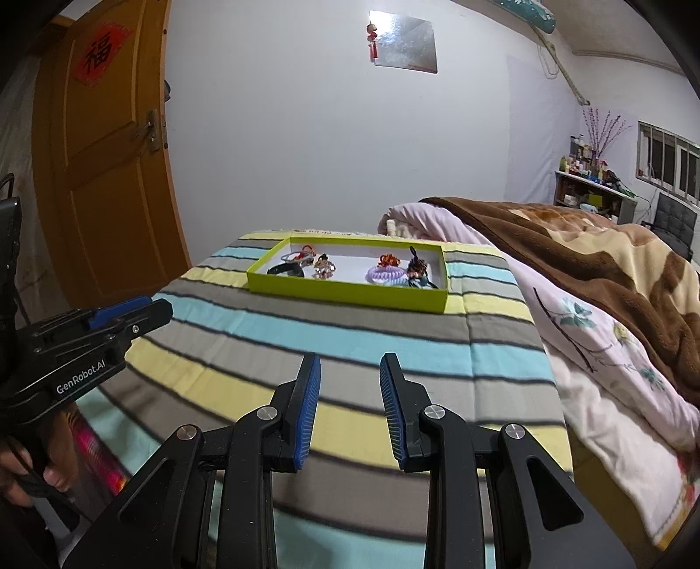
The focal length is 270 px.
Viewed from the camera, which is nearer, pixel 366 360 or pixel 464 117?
pixel 366 360

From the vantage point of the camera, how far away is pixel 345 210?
1.446 m

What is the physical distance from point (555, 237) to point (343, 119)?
1129 mm

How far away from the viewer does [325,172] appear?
1313 millimetres

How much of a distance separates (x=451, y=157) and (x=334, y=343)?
1.572 metres

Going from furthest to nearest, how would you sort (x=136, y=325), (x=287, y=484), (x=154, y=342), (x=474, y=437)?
1. (x=154, y=342)
2. (x=287, y=484)
3. (x=136, y=325)
4. (x=474, y=437)

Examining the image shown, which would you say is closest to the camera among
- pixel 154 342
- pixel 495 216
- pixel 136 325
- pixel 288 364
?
pixel 136 325

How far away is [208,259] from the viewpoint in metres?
0.506

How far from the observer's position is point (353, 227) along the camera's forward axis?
150.7 cm

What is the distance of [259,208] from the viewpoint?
52.04 inches

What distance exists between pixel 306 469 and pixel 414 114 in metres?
1.610

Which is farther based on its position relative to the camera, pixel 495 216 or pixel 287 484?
pixel 495 216

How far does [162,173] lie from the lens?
0.811 meters

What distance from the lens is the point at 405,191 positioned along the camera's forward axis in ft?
4.811

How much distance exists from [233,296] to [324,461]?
11.16 inches

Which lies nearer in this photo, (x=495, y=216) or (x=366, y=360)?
(x=366, y=360)

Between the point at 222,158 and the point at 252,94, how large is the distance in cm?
36.6

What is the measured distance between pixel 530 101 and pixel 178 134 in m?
2.356

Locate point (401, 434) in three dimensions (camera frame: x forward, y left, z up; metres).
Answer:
(0.073, -0.016, -0.043)

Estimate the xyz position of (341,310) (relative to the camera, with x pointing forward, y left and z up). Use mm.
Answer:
(339, 8, -21)

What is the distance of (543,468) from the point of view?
1.86 inches

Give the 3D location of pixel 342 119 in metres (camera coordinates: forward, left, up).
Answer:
(1.183, 0.032, 0.900)

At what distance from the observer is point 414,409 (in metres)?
0.082
